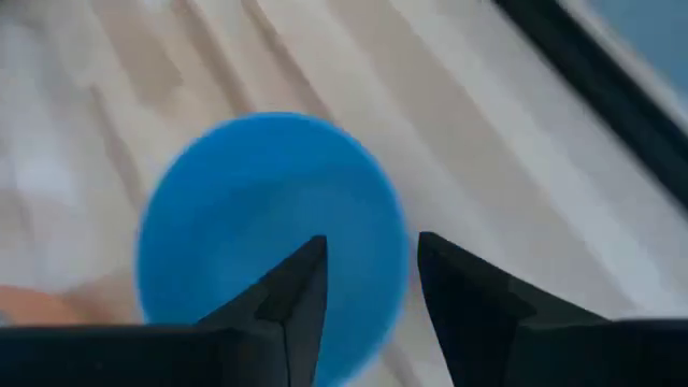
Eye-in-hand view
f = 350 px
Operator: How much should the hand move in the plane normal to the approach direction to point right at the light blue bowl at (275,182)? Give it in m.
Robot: left 0.057 and down 0.021
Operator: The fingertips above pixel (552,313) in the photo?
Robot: yes
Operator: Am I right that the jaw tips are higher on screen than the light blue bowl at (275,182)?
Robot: no
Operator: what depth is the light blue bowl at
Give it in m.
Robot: 0.241
